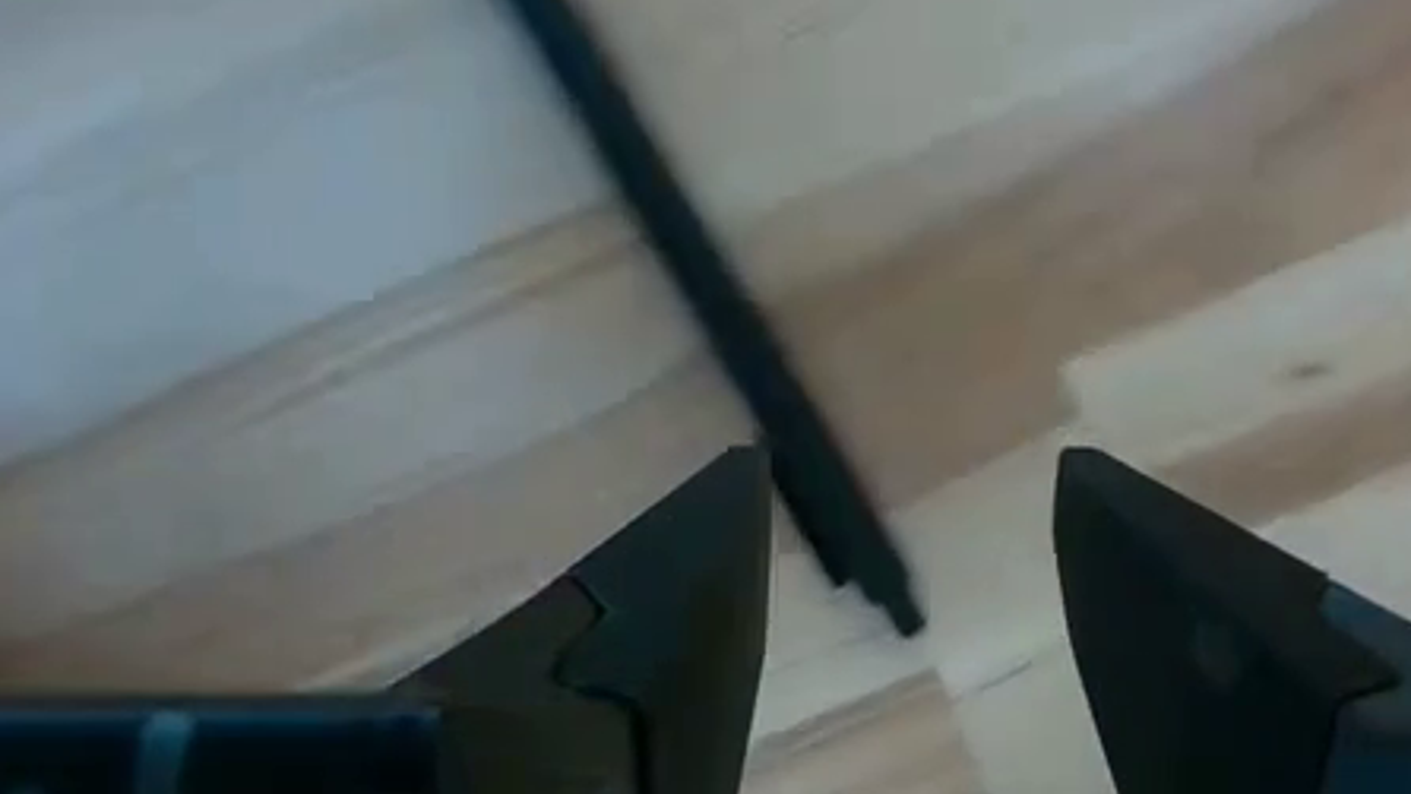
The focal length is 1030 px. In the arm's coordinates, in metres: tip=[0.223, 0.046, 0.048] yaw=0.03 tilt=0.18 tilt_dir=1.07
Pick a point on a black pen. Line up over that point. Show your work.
Black pen: at (672, 235)
Where the gripper would land: (862, 363)
Error right in the image: about -0.030 m
Error up in the image: about 0.023 m
Image right, in the arm's axes = (cos(yaw), sin(yaw)) = (cos(0.03), sin(0.03)) = (1.000, 0.030)
Image up, in the arm's axes = (-sin(yaw), cos(yaw)) = (-0.030, 1.000)
Move = error right * image right + error up * image up = -0.030 * (1.000, 0.030) + 0.023 * (-0.030, 1.000) = (-0.031, 0.022) m
Target = tip + move = (0.223, 0.046) + (-0.031, 0.022) = (0.192, 0.068) m
Length of the move = sqrt((-0.031)^2 + 0.022^2) = 0.038 m
Lined up already (within 0.02 m)? 0.038 >= 0.02, so no
